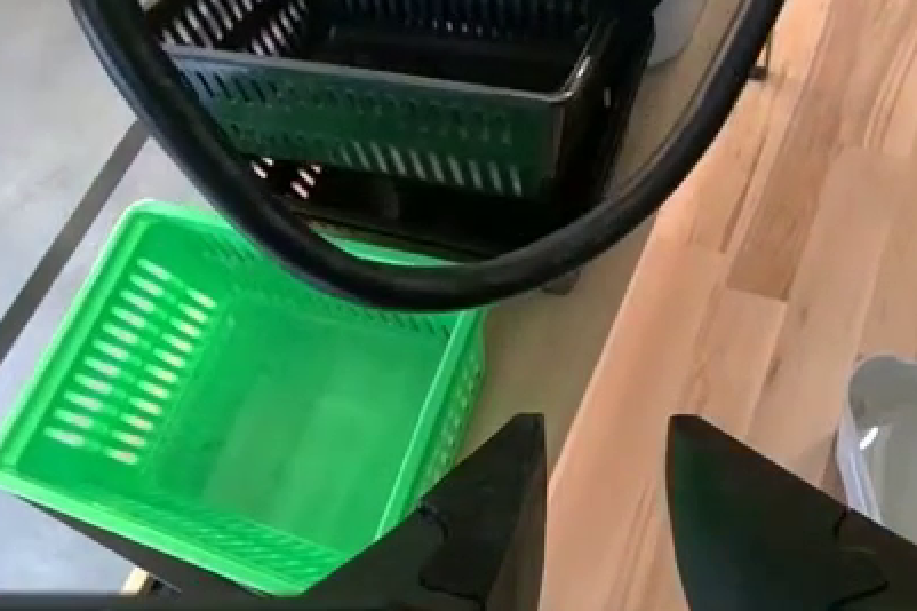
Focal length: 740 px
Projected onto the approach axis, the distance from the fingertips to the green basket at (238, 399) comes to 0.189 metres.
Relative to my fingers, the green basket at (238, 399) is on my left.
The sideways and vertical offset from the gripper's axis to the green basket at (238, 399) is 0.145 metres left and 0.083 metres down.
